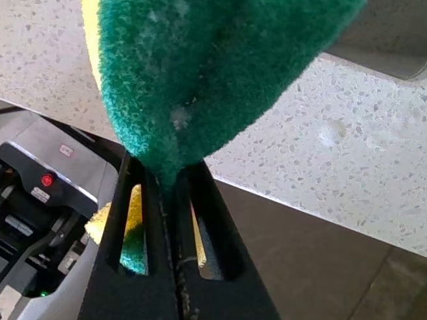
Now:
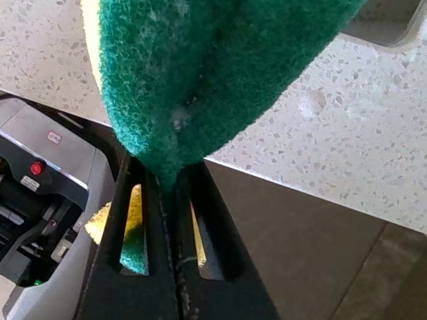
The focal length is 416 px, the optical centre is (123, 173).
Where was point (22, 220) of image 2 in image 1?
[31, 231]
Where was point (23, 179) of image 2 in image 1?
[34, 190]
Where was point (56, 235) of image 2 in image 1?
[64, 247]
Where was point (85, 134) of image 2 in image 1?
[96, 148]
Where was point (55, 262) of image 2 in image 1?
[62, 273]
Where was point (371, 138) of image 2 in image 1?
[389, 168]
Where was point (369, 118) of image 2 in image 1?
[388, 149]
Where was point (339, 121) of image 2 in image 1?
[358, 150]
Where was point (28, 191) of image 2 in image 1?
[38, 202]
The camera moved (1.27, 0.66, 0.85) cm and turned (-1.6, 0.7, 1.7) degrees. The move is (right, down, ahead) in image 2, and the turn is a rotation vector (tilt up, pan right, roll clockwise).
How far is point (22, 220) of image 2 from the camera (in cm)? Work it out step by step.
Match in image 1: (31, 231)
Lens distortion: small
Corrected for the turn = (31, 231) rotated by (1.6, -0.7, -1.7) degrees = (28, 222)
Parallax in x = 28 − 22 = 6 px, too small to triangulate
Estimated depth ≈ 110.4 cm
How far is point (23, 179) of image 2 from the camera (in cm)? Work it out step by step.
Match in image 1: (34, 190)
Lens distortion: small
Corrected for the turn = (34, 190) rotated by (1.6, -0.7, -1.7) degrees = (29, 181)
Parallax in x = 29 − 23 = 6 px, too small to triangulate
Estimated depth ≈ 107.5 cm
